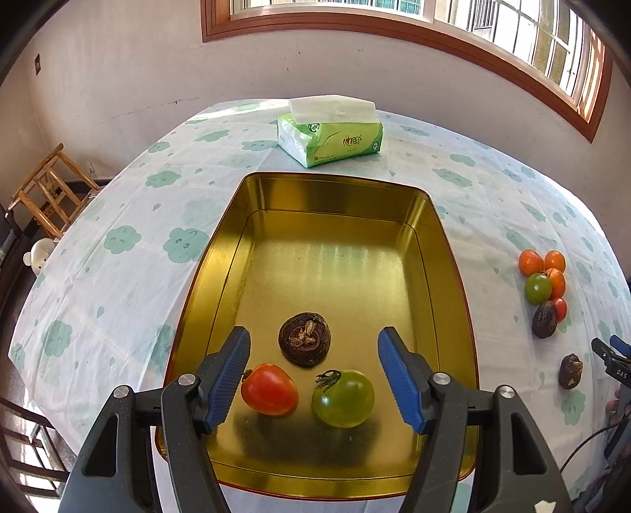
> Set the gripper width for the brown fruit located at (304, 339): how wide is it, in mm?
35 millimeters
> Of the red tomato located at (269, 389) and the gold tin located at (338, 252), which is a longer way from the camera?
the gold tin
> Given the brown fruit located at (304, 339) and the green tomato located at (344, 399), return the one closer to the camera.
the green tomato
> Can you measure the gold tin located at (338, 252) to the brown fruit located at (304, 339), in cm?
9.8 centimeters
